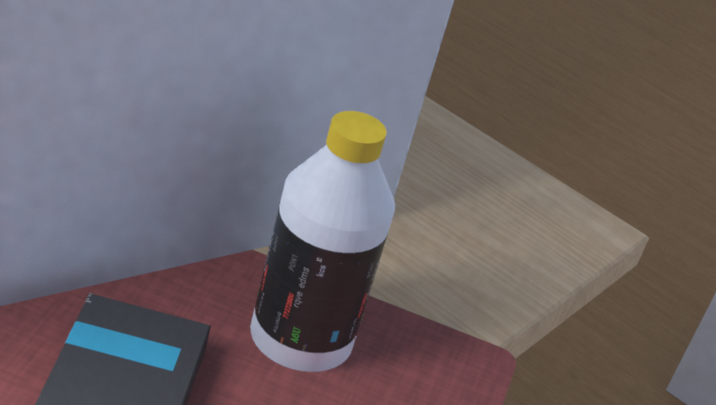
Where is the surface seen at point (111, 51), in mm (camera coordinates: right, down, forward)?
(-127, -77, 670)

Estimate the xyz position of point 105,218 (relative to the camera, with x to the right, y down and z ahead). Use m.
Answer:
(-0.143, 0.009, 0.740)

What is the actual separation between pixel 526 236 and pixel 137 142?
312mm

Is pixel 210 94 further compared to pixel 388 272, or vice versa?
pixel 388 272

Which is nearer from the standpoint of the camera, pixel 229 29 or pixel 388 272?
pixel 229 29

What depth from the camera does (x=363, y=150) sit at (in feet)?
2.231

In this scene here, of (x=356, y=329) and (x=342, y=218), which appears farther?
(x=356, y=329)

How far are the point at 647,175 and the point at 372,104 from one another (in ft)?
5.598

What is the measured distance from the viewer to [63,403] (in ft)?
2.170

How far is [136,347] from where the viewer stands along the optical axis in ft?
2.314

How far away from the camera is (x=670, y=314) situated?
2099mm

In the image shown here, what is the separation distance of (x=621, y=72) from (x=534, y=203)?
6.119 ft

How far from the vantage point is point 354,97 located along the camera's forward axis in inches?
31.25

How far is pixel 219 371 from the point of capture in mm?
735

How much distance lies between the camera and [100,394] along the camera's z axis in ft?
2.205

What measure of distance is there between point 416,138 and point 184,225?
0.256m

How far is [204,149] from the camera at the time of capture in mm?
751
